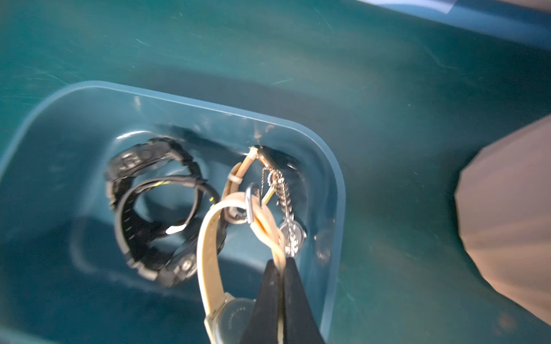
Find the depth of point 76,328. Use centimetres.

12.3 centimetres

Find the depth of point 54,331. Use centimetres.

11.8 centimetres

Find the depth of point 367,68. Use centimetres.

22.9 centimetres

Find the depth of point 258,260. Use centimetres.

17.9 centimetres

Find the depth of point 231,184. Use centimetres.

17.6 centimetres

